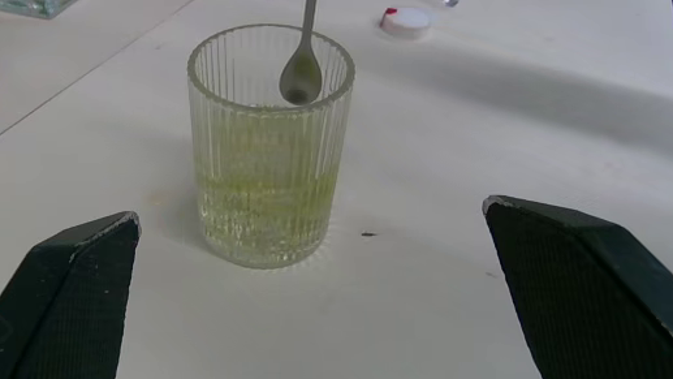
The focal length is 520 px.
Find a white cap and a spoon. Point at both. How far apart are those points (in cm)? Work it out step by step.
White cap: at (409, 24), depth: about 41.3 cm
Spoon: at (301, 80), depth: about 23.7 cm
Offset across the image: about 12.7 cm
Depth offset = 41.3 - 23.7 = 17.6 cm
Distance = sqrt(offset across the image^2 + depth offset^2) = sqrt(12.7^2 + 17.6^2) = 21.7 cm
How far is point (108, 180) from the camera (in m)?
0.290
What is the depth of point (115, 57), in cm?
38.4
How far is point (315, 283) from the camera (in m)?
0.244
